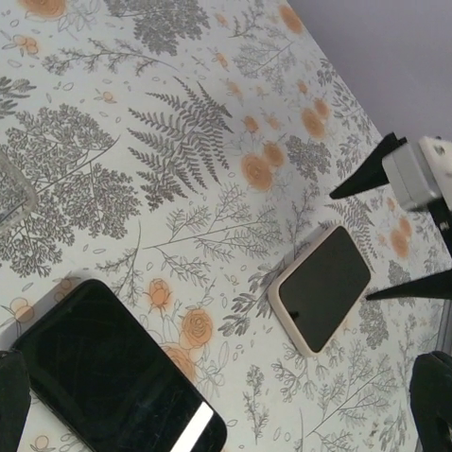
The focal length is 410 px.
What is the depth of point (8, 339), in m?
0.228
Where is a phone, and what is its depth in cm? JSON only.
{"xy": [120, 394], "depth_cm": 24.7}
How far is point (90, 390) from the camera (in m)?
0.238
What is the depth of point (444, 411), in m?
0.081
